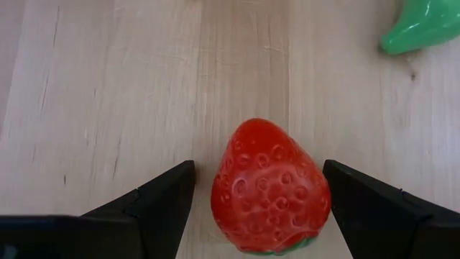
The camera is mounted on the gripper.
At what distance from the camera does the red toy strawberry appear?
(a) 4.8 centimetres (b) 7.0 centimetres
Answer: b
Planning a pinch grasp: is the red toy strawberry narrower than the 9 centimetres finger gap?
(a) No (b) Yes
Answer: b
